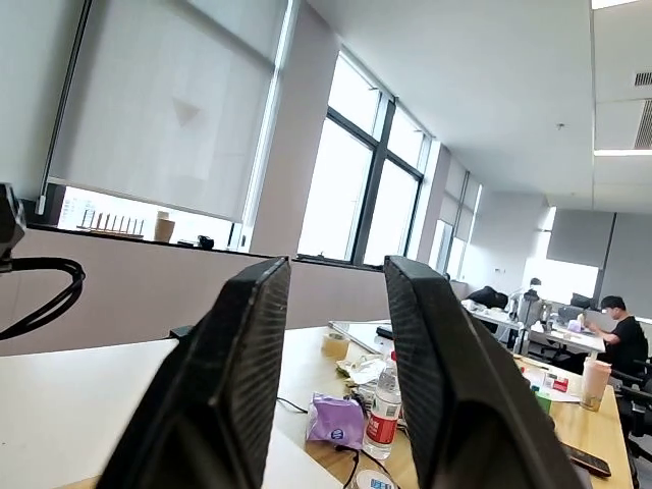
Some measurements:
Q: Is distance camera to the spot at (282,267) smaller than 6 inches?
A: yes
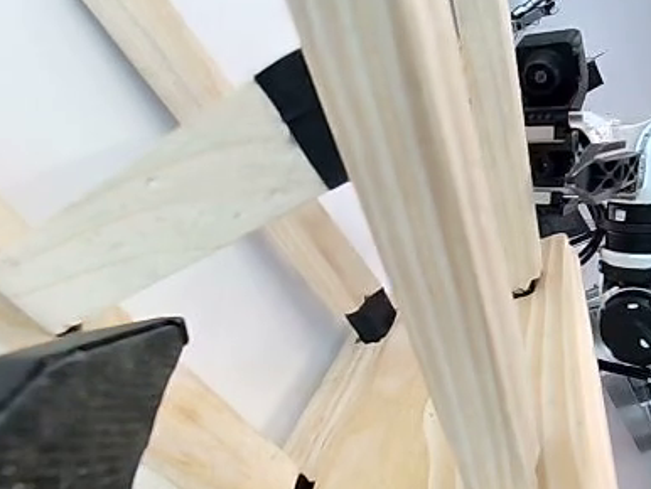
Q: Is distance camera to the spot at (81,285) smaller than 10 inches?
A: yes
